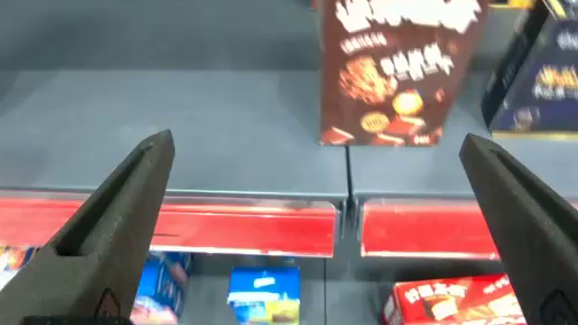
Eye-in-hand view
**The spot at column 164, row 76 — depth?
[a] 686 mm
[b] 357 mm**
[b] 357 mm

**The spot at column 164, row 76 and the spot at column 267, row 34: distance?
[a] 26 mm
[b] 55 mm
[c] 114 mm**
[c] 114 mm

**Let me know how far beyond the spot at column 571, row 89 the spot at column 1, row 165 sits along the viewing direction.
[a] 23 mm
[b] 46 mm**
[b] 46 mm

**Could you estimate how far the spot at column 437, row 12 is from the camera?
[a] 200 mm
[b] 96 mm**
[a] 200 mm

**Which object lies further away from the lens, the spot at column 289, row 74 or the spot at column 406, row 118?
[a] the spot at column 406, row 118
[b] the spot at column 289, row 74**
[b] the spot at column 289, row 74

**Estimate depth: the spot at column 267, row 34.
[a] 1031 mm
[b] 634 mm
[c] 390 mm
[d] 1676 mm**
[c] 390 mm

